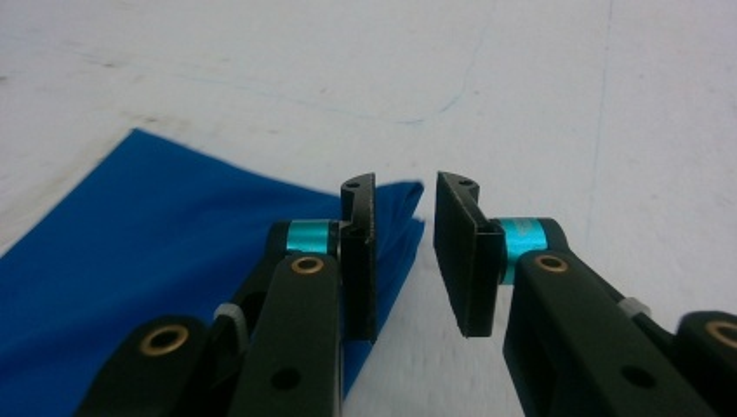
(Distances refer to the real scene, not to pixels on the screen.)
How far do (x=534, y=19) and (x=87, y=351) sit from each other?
0.293m

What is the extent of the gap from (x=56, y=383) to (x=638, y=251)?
0.229 m

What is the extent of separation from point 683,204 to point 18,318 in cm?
28.3

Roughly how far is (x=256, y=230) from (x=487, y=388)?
0.358 ft

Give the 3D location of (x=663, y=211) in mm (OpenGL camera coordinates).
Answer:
(125, -1, -159)

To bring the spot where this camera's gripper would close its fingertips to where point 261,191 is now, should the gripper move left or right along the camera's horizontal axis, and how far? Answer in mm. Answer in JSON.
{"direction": "left", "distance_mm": 58}

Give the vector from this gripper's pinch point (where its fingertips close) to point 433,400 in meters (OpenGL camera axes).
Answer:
(0.013, -0.059, -0.015)

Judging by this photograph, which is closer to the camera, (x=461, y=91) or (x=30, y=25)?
(x=461, y=91)

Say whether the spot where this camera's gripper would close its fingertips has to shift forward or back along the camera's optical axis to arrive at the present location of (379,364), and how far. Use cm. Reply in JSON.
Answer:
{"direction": "forward", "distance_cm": 2.3}

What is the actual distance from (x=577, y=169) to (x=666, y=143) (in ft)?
0.153

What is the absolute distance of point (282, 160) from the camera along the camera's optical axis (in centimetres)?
19.3

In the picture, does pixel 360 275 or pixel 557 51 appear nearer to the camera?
pixel 360 275

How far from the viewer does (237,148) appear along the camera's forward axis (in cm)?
20.0

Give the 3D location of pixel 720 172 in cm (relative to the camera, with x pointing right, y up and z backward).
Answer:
(15.7, 1.6, -16.7)

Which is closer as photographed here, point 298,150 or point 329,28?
point 298,150

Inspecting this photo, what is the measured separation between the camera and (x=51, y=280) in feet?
0.535

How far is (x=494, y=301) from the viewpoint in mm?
87

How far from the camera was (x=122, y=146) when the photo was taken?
20.3cm

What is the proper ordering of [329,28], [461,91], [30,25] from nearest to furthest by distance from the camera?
[461,91]
[329,28]
[30,25]

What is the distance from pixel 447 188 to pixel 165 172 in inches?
5.80

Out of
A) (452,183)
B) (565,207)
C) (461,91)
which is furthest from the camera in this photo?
(461,91)

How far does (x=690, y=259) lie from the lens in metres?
0.147

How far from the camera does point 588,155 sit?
0.178 metres

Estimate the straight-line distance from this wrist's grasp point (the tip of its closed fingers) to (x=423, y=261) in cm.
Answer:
4.7

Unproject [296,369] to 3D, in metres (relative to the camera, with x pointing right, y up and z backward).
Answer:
(-0.009, -0.021, -0.048)

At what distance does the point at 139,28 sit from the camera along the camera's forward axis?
27.5cm

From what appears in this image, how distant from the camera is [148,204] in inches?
7.05
